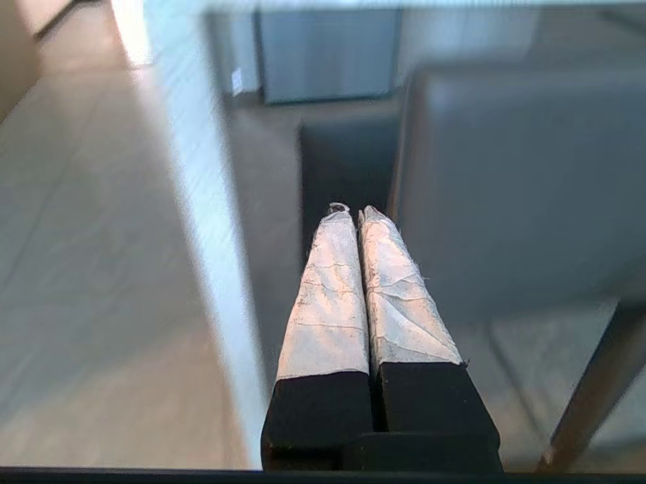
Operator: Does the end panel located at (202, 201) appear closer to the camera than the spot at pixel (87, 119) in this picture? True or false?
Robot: True.
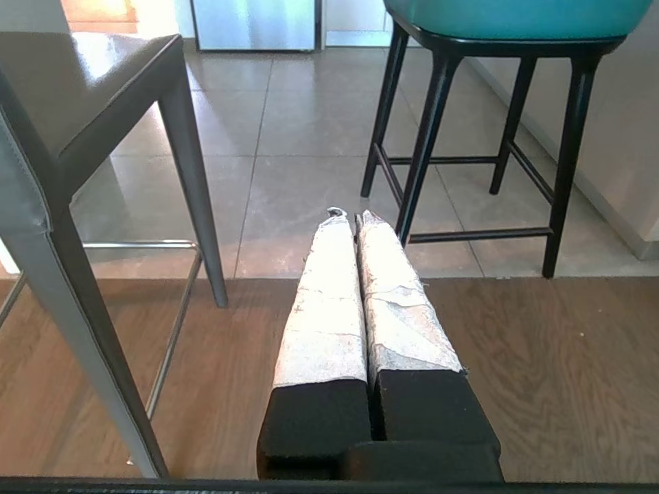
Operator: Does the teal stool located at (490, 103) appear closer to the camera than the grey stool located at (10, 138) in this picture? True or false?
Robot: False.
